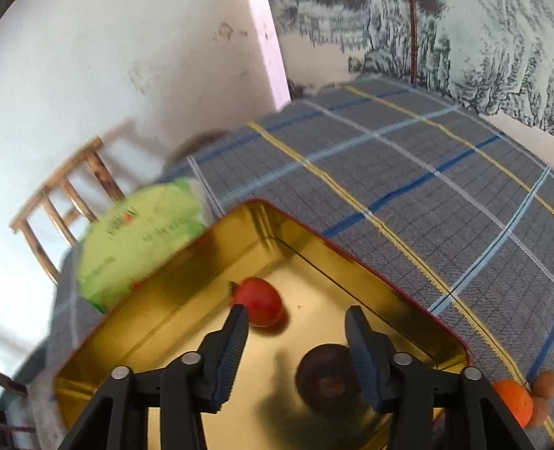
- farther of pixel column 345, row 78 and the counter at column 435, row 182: pixel column 345, row 78
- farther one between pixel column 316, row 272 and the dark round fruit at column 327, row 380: pixel column 316, row 272
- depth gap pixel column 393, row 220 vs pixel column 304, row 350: 2.1 in
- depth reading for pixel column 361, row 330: 3.2 in
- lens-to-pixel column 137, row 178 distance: 31.4 in
